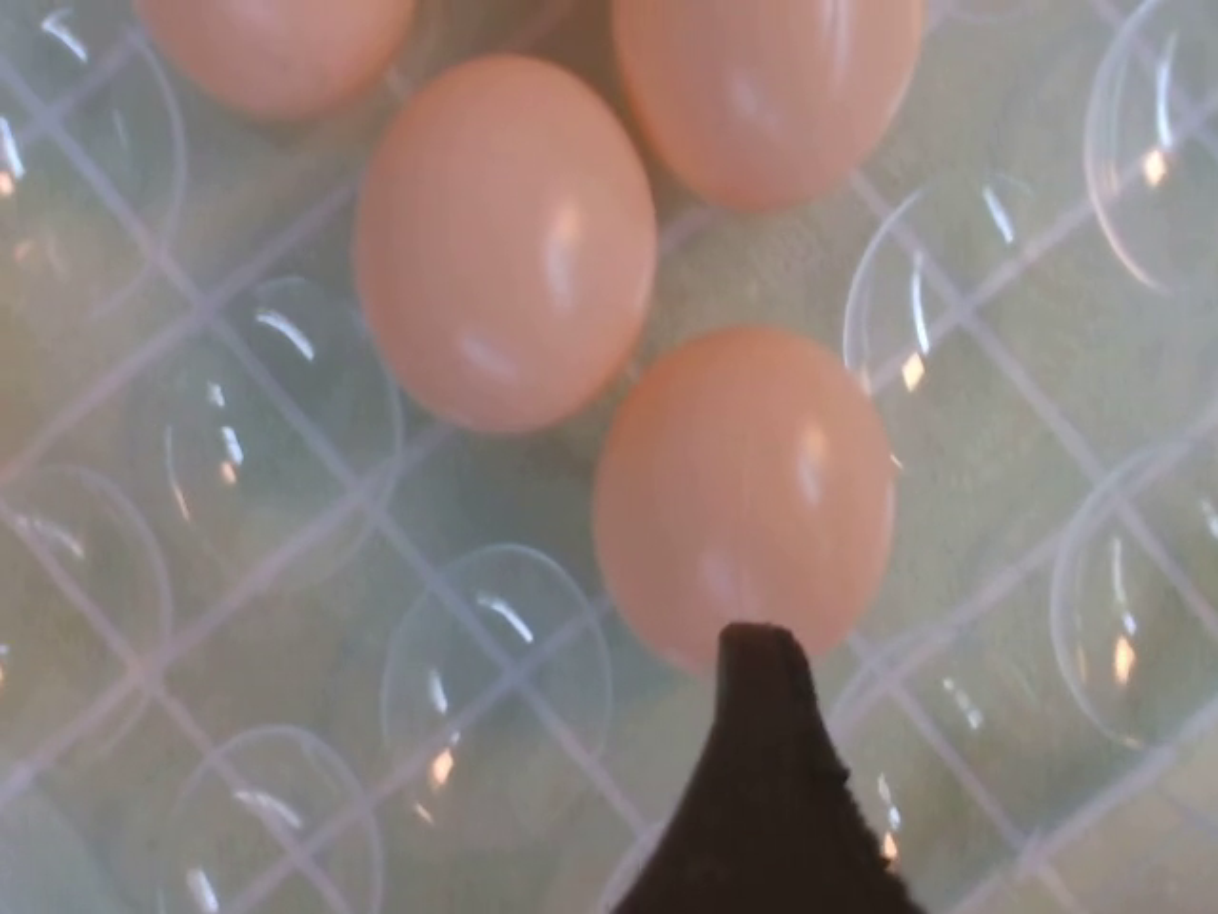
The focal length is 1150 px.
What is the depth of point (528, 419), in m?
0.165
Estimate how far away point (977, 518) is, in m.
0.193
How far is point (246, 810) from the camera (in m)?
0.198
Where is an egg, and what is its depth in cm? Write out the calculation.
Pixel: (505, 223)
Edges: (474, 428), (537, 62)
Size in pixels = √((537 - 474)² + (428 - 62)²) = 371 px
Physical size ≈ 5.2 cm
Depth = focal length × physical size / size in pixels = 1150 × 5.2 / 371 = 16.1 cm
